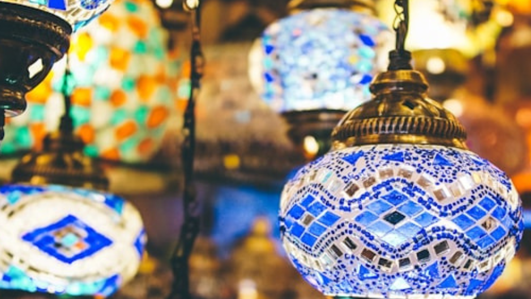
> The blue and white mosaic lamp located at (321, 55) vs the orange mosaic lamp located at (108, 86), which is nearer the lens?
the blue and white mosaic lamp
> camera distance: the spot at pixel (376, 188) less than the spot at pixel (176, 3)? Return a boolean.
true
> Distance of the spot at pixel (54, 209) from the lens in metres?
approximately 1.37 m
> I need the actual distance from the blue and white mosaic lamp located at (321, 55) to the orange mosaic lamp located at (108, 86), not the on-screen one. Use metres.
approximately 0.35 m
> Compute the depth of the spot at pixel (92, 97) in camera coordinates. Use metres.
approximately 1.71 m
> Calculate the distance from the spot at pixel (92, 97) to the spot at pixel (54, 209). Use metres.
approximately 0.36 m
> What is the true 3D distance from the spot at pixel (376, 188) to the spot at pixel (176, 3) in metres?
approximately 0.47 m
